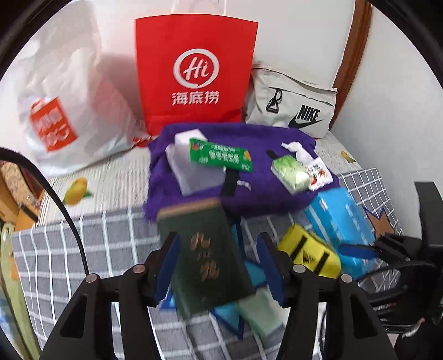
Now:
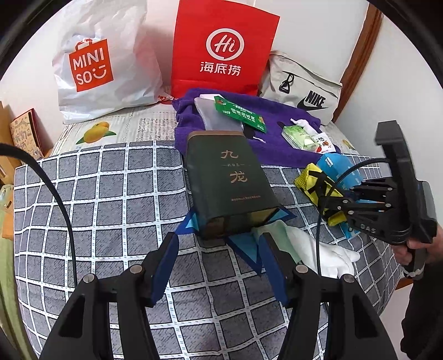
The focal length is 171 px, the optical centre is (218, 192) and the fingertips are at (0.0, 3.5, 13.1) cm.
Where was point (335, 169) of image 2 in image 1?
[330, 214]
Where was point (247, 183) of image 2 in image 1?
[219, 278]
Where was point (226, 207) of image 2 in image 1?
[197, 307]
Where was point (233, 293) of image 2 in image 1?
[217, 355]
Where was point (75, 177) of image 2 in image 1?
[64, 252]
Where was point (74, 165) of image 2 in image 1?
[60, 239]
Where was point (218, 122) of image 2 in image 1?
[195, 173]
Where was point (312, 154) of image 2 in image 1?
[304, 195]
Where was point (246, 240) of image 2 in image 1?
[230, 310]
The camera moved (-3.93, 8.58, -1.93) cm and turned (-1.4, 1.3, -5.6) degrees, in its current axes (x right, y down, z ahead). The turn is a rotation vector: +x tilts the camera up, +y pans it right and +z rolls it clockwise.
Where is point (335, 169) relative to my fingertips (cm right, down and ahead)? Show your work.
Same point in image 1: (330, 214)
Lens distortion: too large to triangulate
Depth ≈ 24.6 cm
Right of the camera ≈ 20.6 cm
Down from the camera ≈ -4.1 cm
Offset = (right, down, depth) - fingertips = (20.6, -4.1, 24.6) - (0.0, 3.5, 13.1) = (20.6, -7.6, 11.5) cm
Between the fingers? no
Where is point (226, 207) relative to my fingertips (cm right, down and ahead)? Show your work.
Same point in image 1: (197, 307)
Lens distortion: too large to triangulate
Depth ≈ 15.1 cm
Right of the camera = (x - centre x) * depth / focal length = (226 - 218) * 15.1 / 171 = 0.7 cm
Down from the camera = (y - centre y) * depth / focal length = (207 - 192) * 15.1 / 171 = 1.3 cm
Offset = (right, down, depth) - fingertips = (0.7, 1.3, 15.1) - (0.0, 3.5, 13.1) = (0.7, -2.2, 2.0) cm
Between the fingers? no
